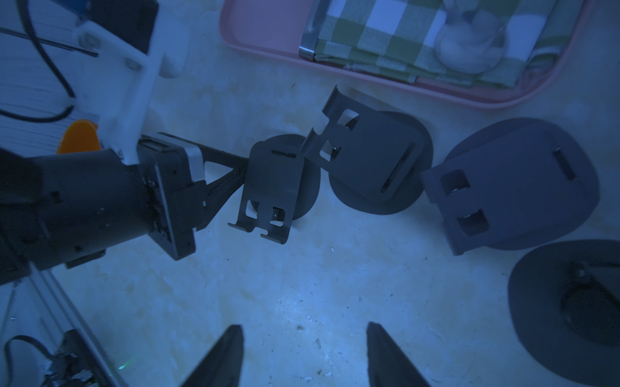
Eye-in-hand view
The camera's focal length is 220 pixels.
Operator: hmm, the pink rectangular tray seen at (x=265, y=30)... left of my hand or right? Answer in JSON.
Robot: {"answer": "left"}
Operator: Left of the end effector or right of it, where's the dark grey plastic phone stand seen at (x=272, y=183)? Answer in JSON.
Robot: {"answer": "left"}
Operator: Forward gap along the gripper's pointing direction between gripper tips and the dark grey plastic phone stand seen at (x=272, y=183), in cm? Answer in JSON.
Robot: {"answer_cm": 12.8}
